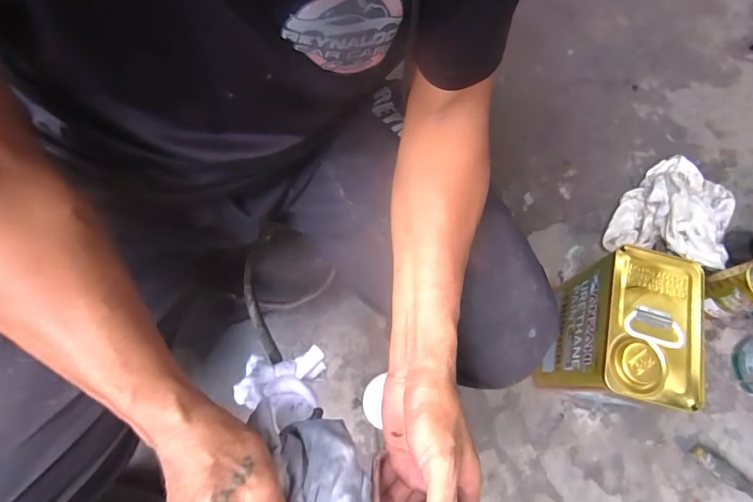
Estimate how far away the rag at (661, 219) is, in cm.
76.1
